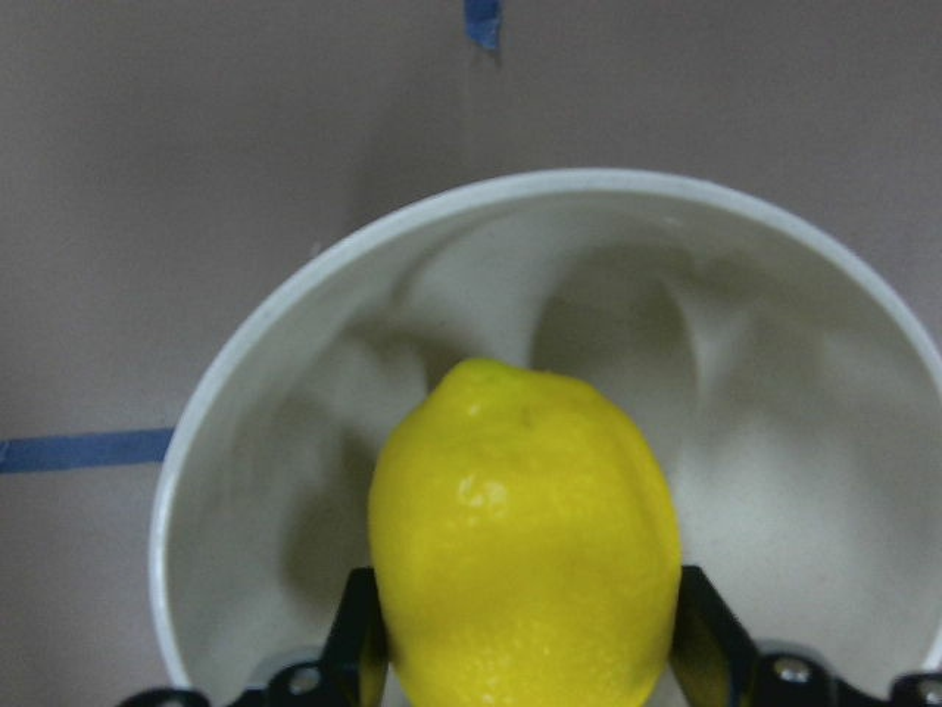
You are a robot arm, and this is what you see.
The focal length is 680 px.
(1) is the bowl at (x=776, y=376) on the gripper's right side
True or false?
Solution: true
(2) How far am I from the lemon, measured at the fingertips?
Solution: 1.8 in
